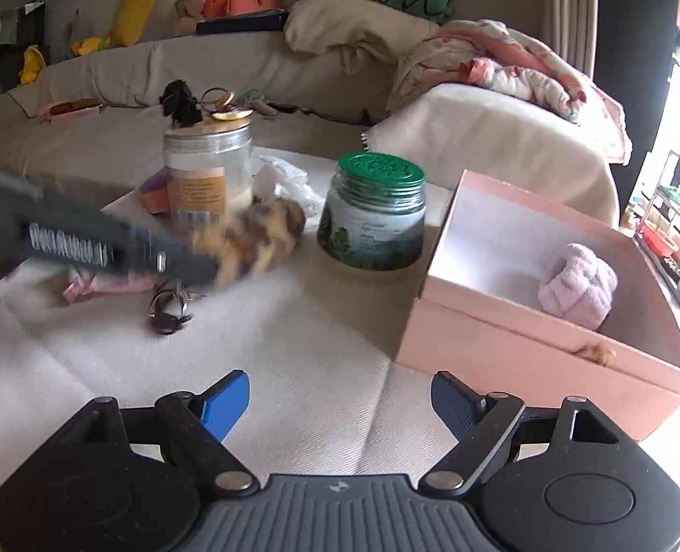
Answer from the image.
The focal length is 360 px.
Query: How far is the spot at <192, 55> from where the picture was taken? I need it in cm.
Result: 103.4 cm.
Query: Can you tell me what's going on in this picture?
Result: A gripper's camera looks over a pale covered surface holding jars, hair accessories and a pink box with a fluffy lilac item in it, with a sofa behind.
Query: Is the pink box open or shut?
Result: Open
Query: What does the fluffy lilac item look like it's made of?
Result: Fabric
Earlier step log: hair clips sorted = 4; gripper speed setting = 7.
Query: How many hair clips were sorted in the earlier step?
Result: The log says 4 hair clips were sorted.
